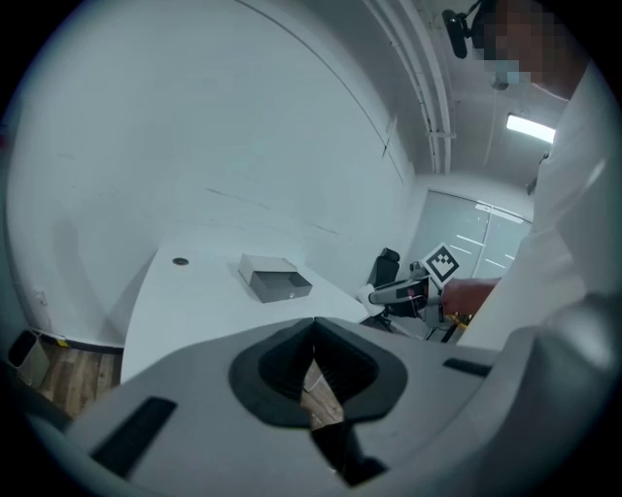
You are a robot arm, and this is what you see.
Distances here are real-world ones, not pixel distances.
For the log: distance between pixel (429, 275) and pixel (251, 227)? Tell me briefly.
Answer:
72.7 cm or so.
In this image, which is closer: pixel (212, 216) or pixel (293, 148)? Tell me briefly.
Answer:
Pixel (212, 216) is nearer the lens.
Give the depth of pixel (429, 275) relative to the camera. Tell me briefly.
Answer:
About 22.1 cm.
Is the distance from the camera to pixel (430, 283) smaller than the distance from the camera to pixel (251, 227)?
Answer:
yes
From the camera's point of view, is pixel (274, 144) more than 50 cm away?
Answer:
yes
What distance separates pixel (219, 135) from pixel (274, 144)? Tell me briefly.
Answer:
Close to 26.4 cm.
